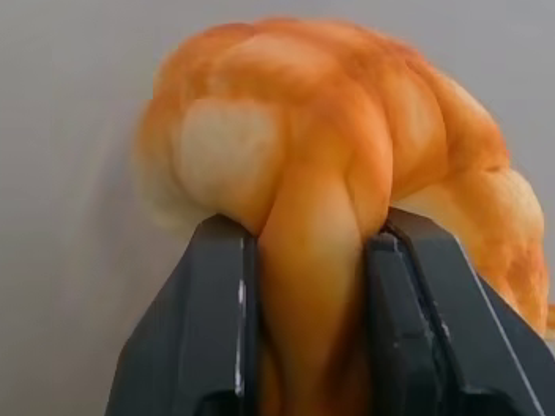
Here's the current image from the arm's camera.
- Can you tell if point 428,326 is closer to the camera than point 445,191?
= Yep
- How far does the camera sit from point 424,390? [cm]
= 6
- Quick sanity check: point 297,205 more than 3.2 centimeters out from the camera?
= Yep
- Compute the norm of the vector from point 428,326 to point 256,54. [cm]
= 5
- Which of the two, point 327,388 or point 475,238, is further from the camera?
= point 475,238
